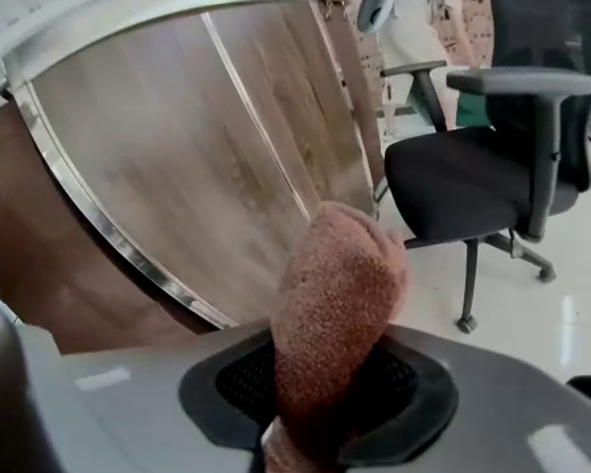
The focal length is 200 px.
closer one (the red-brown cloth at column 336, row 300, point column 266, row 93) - The red-brown cloth at column 336, row 300.
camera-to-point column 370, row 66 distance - 187.8 centimeters.
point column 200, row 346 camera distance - 7.0 centimeters.
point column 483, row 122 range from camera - 125.8 centimeters.
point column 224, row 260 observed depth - 44.5 centimeters.
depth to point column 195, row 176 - 36.2 centimeters.
